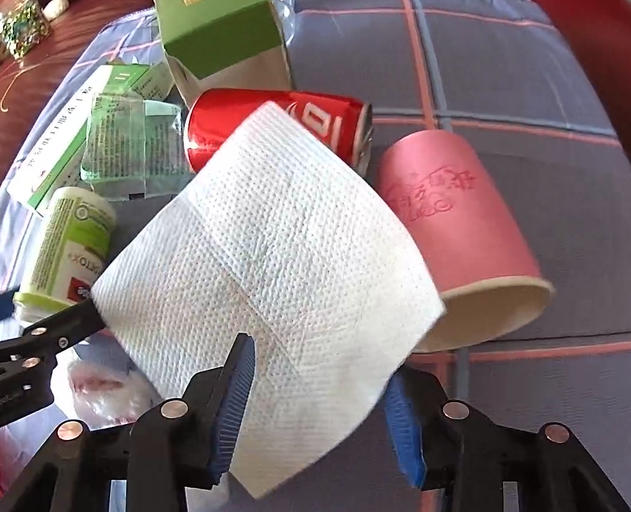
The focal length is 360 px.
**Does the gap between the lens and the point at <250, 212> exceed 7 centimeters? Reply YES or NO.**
YES

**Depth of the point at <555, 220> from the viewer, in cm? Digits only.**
17.6

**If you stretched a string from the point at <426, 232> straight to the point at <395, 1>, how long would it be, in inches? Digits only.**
11.7

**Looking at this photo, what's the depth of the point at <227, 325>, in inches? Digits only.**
5.7

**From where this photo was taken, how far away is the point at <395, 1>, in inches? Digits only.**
11.2

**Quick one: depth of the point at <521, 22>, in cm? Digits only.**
25.4

